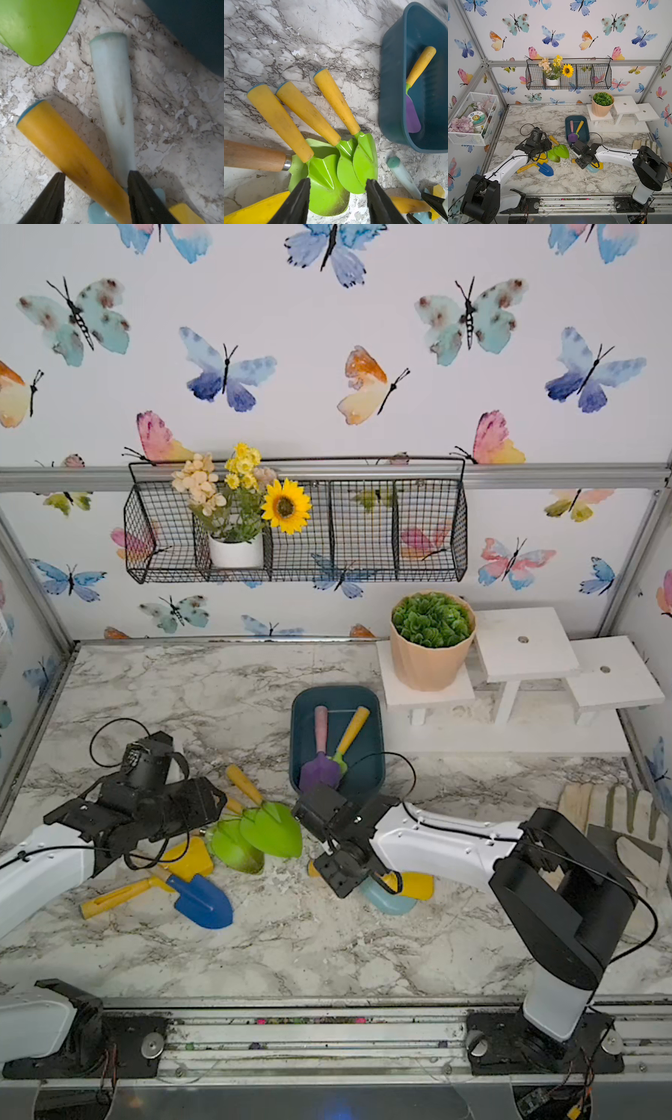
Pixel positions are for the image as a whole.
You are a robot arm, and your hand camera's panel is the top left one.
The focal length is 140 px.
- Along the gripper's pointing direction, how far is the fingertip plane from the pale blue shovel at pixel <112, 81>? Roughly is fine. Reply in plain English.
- The approach-axis offset between the TCP and the pale blue shovel at pixel <112, 81> is 3 cm.
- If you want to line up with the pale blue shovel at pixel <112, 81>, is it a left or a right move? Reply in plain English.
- Aligning the TCP with the pale blue shovel at pixel <112, 81> requires a shift to the right.
